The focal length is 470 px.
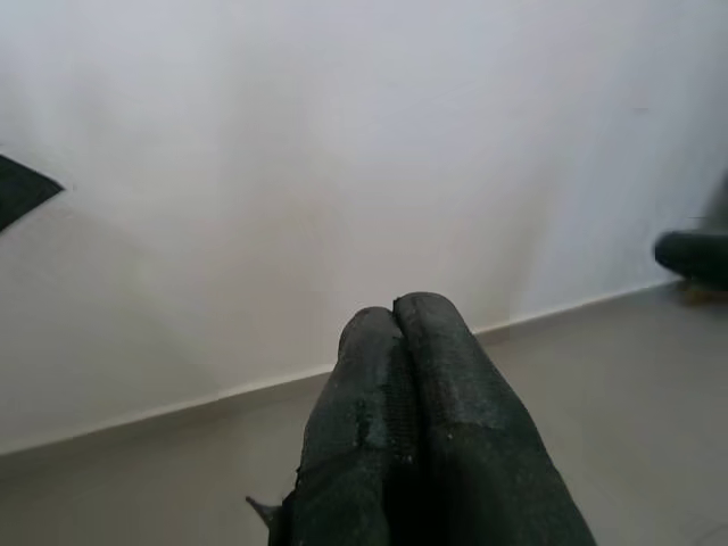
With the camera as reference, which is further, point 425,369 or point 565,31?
point 565,31

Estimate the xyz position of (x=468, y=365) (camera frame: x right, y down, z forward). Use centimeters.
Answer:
(1.5, 1.4, 6.9)

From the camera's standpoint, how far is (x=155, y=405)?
34.39 inches

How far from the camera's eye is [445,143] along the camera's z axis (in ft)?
2.68

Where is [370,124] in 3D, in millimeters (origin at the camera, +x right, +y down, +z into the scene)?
(5, -243, 753)

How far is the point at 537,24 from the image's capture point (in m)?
0.76

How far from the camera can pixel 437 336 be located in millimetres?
77

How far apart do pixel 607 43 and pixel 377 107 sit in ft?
1.50

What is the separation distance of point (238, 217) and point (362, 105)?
0.884ft

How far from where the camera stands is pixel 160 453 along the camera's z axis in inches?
34.15

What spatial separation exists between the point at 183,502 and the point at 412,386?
0.90m

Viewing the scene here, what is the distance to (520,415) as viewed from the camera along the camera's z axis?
2.50 inches

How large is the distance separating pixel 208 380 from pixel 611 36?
984 mm

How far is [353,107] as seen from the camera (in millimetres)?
730

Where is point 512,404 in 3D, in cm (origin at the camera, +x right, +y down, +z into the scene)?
(2.0, 1.8, 6.5)

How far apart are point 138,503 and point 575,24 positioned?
3.677 feet

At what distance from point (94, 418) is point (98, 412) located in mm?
14

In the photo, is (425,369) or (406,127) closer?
(425,369)

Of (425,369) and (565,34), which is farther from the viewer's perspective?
(565,34)

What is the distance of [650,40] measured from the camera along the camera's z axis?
86.9 centimetres

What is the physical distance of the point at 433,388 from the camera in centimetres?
6.7
